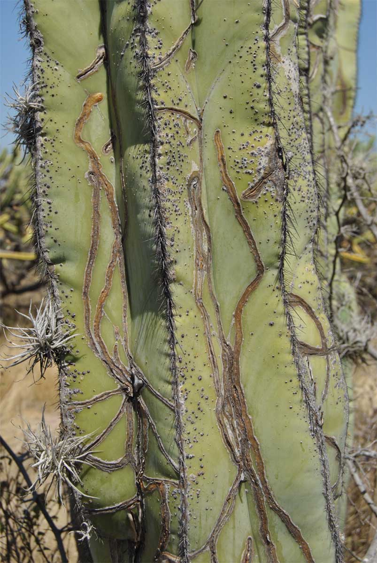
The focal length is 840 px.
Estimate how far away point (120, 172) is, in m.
0.86
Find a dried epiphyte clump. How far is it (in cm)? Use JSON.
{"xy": [57, 457], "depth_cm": 84.9}
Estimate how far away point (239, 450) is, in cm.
83.3
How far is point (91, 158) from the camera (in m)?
0.86
